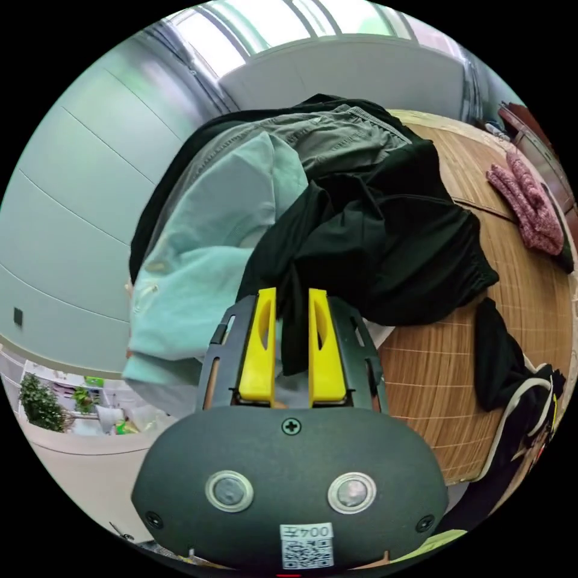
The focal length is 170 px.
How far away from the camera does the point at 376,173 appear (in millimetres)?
196

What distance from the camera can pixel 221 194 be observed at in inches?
7.69

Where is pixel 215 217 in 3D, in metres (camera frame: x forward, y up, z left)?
(0.201, 0.104, 0.102)

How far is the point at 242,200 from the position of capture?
203 mm

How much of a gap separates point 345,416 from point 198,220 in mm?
252

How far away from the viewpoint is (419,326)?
28.2 cm

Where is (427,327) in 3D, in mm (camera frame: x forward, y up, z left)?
(278, -67, -278)

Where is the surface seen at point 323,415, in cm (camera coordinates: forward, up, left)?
(4.8, -4.1, -1.0)

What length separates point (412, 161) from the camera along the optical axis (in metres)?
0.19

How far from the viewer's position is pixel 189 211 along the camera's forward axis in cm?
19.1

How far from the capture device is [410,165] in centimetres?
19.1

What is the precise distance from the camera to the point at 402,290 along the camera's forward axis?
0.777 feet

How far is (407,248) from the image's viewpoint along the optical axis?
0.25 meters
